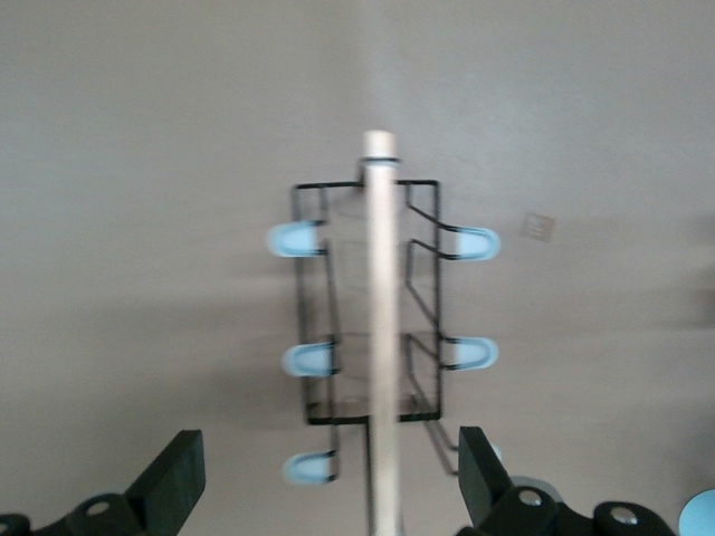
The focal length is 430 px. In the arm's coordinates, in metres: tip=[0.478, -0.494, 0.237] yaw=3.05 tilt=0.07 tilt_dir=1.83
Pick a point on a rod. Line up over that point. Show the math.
Rod: at (380, 336)
Going straight down, the gripper lands at: (343, 299)
Offset right in the picture ≈ 0.024 m
Offset up in the picture ≈ 0.016 m (as if seen from straight overhead; perspective puts the point's pixel below the landing spot)
Picture right, in the arm's axes = (cos(yaw), sin(yaw)) = (cos(3.05), sin(3.05)) = (-0.996, 0.091)
Picture up, in the arm's axes = (-sin(yaw), cos(yaw)) = (-0.091, -0.996)
Move = offset right × picture right + offset up × picture up = 0.024 × (-0.996, 0.091) + 0.016 × (-0.091, -0.996) = (-0.025, -0.014) m
Target = tip + move = (0.478, -0.494) + (-0.025, -0.014) = (0.453, -0.508) m
Distance to move = √((-0.025)² + (-0.014)²) = 0.029 m
Lined up to begin with (within 0.02 m)? 0.029 ≥ 0.02, so no
